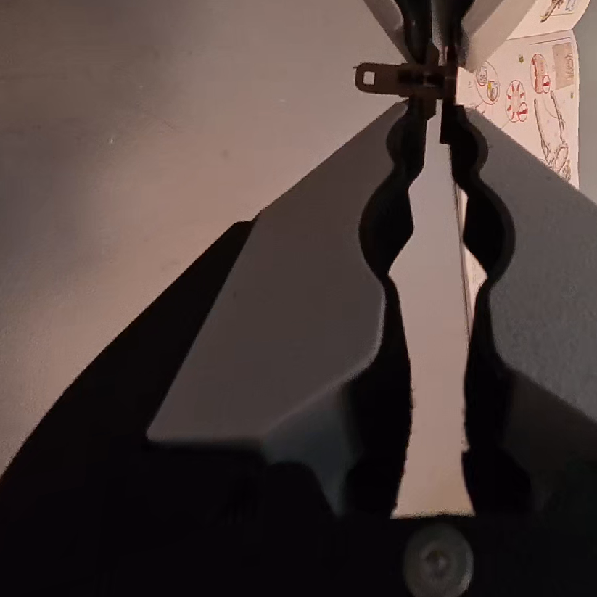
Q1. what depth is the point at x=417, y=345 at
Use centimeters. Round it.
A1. 26 centimeters.

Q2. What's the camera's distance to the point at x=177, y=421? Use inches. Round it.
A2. 3 inches.

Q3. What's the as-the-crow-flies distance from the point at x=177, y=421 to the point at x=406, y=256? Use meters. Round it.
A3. 0.18 meters.

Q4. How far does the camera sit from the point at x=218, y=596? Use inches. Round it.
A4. 2 inches.

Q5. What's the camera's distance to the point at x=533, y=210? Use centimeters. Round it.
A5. 9 centimeters.

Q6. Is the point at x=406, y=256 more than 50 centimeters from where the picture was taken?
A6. No.

